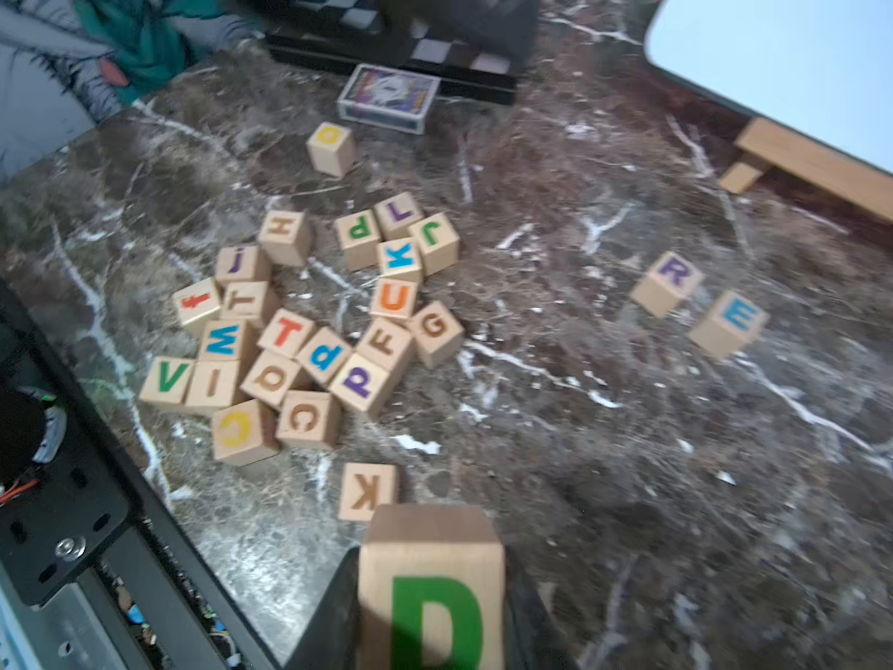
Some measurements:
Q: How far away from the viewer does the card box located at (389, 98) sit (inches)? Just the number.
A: 14.9
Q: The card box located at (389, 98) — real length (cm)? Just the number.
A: 9.5
